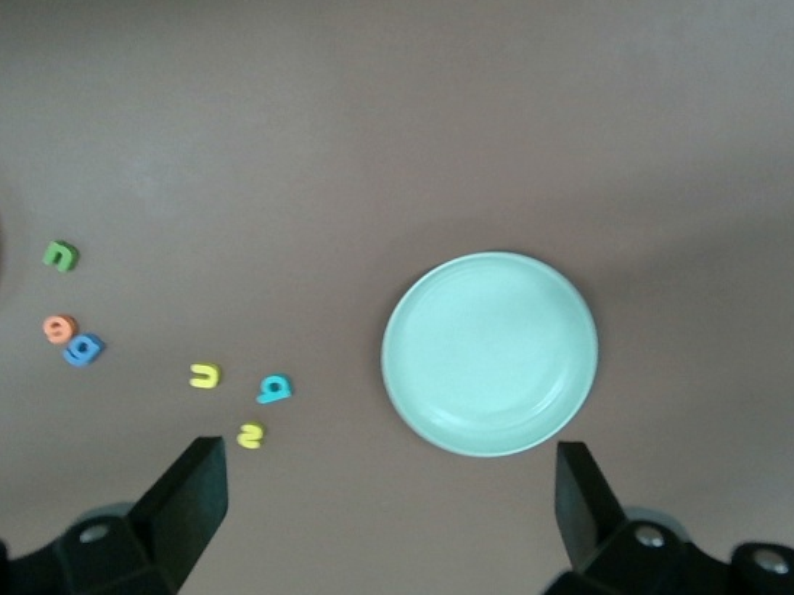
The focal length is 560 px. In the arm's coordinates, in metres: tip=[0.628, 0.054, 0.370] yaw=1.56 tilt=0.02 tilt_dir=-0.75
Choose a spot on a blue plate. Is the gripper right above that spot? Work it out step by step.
Blue plate: at (489, 351)
Going straight down, the gripper lands at: (422, 262)
Offset right in the picture ~ 0.064 m
Offset up in the picture ~ -0.087 m
Picture right, in the arm's axes = (cos(yaw), sin(yaw)) = (cos(1.56), sin(1.56)) = (0.011, 1.000)
Picture up, in the arm's axes = (-sin(yaw), cos(yaw)) = (-1.000, 0.011)
Move = offset right * picture right + offset up * picture up = 0.064 * (0.011, 1.000) + (-0.087) * (-1.000, 0.011) = (0.088, 0.063) m
New position = tip + move = (0.628, 0.054) + (0.088, 0.063) = (0.716, 0.117) m
Distance to move = sqrt(0.088**2 + 0.063**2) = 0.108 m
Lined up (within 0.02 m)? 0.108 >= 0.02, so no
